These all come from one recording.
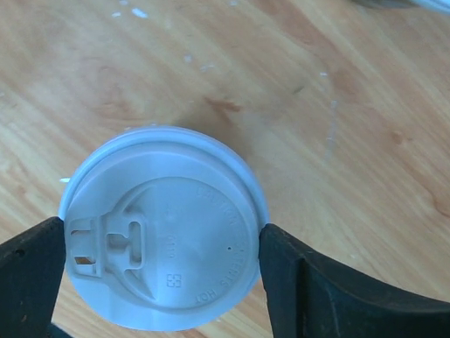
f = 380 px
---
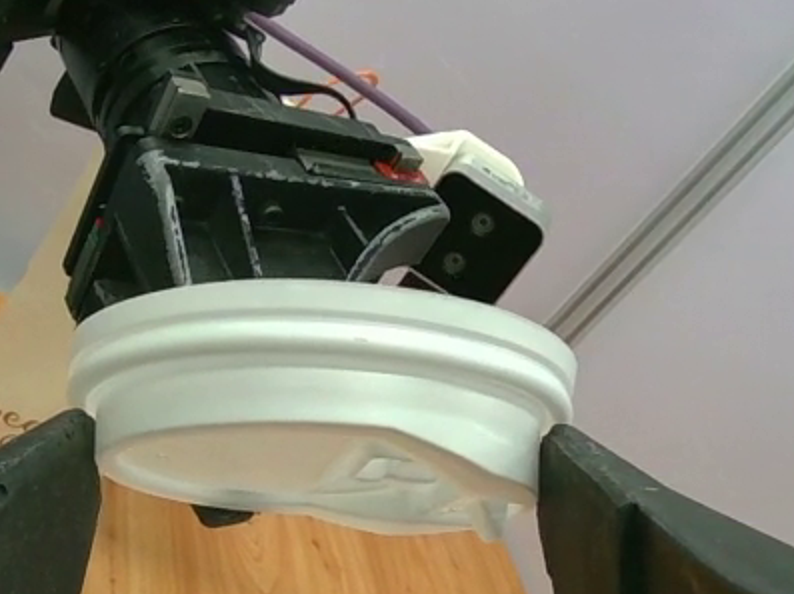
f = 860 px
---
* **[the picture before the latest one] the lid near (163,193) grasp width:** 7 centimetres.
